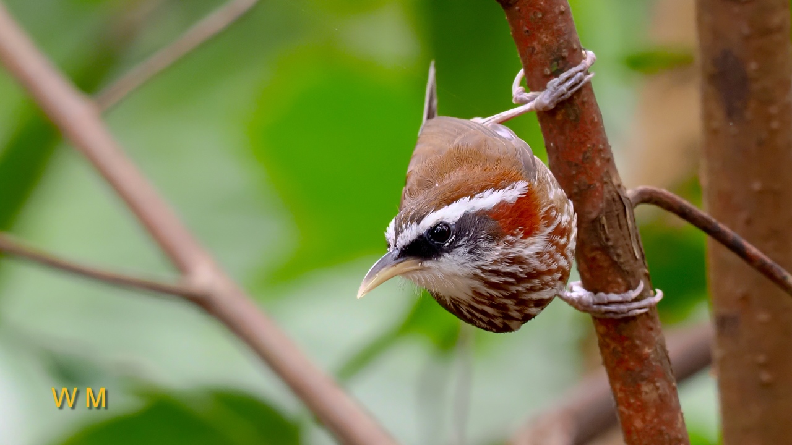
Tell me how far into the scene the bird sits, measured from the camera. Approx. 0.233 meters
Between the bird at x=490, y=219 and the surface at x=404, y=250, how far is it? Approx. 0.027 meters
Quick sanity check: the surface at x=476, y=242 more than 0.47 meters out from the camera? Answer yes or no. No
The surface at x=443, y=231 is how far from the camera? Approx. 0.220 meters
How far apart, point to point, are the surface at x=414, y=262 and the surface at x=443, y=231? Approx. 0.009 meters
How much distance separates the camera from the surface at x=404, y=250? Approx. 0.213 meters
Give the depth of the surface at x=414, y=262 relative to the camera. Approx. 0.216 meters
